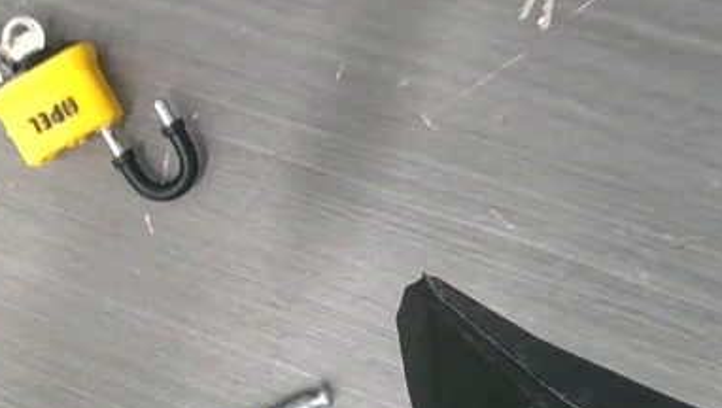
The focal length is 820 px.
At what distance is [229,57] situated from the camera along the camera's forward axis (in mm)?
337

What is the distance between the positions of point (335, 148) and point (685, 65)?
0.13 metres

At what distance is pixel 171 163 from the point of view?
34.3 cm

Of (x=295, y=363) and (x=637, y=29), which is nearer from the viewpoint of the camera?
(x=637, y=29)

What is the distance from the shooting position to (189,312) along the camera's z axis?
0.35 metres

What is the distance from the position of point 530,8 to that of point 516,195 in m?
0.07

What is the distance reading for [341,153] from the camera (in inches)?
13.38

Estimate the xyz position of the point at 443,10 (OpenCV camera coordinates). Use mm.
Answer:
(30, -76, 331)

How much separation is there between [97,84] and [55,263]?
0.09 m

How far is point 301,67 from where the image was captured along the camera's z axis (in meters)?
0.34

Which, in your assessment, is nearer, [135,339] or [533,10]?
[533,10]

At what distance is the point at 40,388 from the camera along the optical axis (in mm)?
360

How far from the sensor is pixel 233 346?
0.35 metres

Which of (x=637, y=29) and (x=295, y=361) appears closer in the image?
(x=637, y=29)

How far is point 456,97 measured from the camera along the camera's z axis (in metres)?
0.34

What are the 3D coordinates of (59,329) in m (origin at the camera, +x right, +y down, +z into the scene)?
(-0.138, 0.058, 0.356)

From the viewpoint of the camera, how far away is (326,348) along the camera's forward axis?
35.0 cm

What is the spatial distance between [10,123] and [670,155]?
258mm

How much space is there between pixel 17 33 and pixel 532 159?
0.712 ft

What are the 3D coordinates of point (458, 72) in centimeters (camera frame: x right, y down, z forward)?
(3.6, -5.2, 33.3)

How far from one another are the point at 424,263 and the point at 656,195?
9.0 cm
